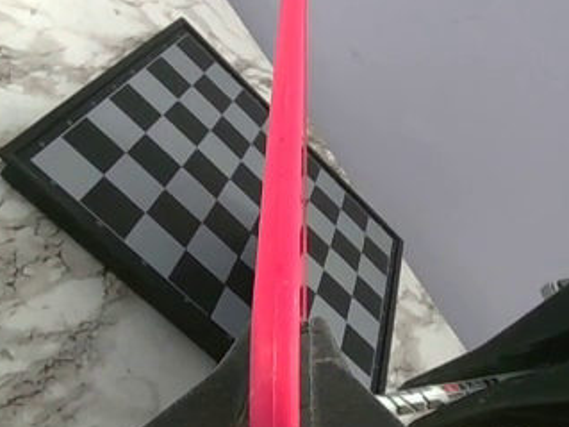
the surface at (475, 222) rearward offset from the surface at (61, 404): 16.3 in.
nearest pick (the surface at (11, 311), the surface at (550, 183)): The surface at (11, 311).
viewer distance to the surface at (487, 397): 11.2 in.
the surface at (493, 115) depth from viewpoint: 29.4 in.
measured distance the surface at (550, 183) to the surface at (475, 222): 3.6 in.
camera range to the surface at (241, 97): 26.2 in.
